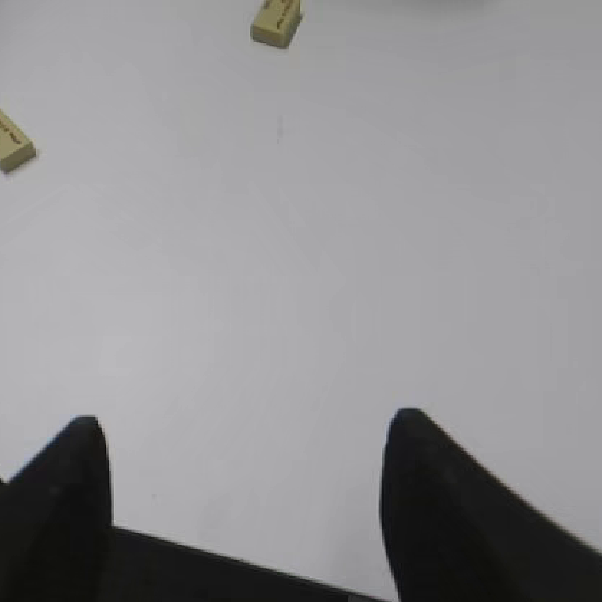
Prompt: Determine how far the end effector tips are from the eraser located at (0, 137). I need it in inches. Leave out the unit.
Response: 12.4

